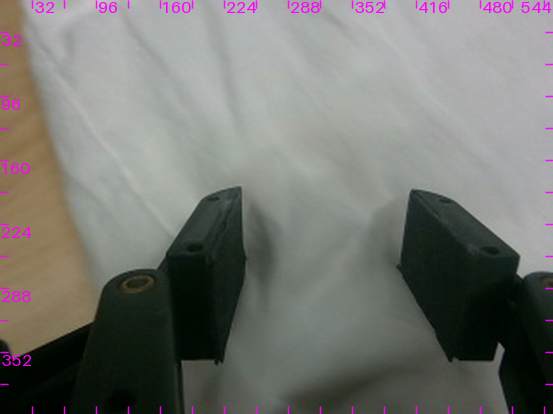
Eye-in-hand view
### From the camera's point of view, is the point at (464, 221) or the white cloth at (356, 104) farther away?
the white cloth at (356, 104)

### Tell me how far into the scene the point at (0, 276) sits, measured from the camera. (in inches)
5.1 inches

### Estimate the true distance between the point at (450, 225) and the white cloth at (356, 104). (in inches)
3.3 inches

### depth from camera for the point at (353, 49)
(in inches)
6.2 inches

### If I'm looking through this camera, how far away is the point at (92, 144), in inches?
5.8 inches

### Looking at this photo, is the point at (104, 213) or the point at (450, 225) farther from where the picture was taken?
the point at (104, 213)

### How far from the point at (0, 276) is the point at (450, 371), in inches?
5.8 inches

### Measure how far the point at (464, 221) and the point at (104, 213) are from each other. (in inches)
4.7 inches

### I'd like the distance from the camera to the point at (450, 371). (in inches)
4.2 inches

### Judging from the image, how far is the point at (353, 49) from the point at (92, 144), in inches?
4.5 inches

